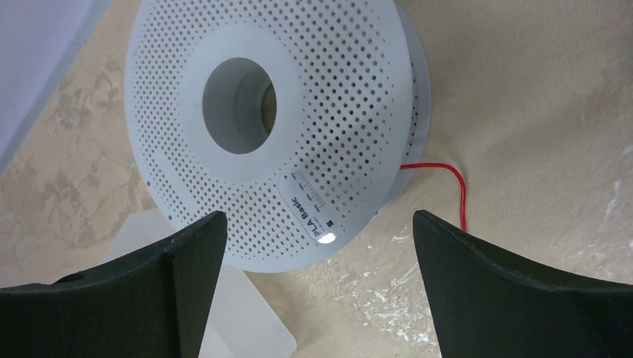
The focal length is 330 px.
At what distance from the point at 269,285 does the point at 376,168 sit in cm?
17.3

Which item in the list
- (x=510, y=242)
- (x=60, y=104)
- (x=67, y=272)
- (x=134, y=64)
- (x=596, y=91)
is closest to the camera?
(x=596, y=91)

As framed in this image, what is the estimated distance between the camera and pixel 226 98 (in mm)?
210

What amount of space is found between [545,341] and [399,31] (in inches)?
4.94

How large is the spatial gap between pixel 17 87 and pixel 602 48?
56.8cm

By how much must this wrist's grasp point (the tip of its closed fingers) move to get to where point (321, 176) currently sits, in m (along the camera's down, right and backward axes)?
(-0.019, 0.001, -0.019)

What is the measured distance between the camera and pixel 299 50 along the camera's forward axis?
0.16 meters

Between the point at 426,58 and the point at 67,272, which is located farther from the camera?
the point at 67,272

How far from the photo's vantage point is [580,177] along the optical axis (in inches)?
6.89

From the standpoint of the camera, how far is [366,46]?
0.15 metres

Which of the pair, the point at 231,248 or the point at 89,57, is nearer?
the point at 231,248

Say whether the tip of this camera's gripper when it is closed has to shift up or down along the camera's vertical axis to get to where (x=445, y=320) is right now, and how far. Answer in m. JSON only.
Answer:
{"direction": "down", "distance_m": 0.032}

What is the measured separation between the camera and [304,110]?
0.548 feet

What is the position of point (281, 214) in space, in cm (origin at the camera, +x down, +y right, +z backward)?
(1.7, -2.3, -18.2)

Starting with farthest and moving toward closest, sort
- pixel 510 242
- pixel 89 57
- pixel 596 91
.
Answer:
pixel 89 57, pixel 510 242, pixel 596 91

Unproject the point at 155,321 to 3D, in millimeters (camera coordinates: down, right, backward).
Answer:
(37, -45, -86)

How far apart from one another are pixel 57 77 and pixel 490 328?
48.3 cm

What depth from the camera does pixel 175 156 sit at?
0.21 metres

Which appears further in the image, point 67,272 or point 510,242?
point 67,272

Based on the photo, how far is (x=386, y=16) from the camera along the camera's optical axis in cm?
14.2

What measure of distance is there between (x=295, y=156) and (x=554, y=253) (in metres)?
0.16

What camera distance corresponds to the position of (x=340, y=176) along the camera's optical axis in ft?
0.54

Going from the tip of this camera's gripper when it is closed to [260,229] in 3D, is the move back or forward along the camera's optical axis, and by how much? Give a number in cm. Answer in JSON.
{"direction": "forward", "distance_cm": 4.1}

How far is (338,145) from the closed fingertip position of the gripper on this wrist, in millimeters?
37

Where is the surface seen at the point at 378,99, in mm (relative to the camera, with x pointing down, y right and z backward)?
(-39, 26, -151)

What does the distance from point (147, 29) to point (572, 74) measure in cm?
25.0

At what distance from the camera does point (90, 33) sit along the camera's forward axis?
13.21 inches
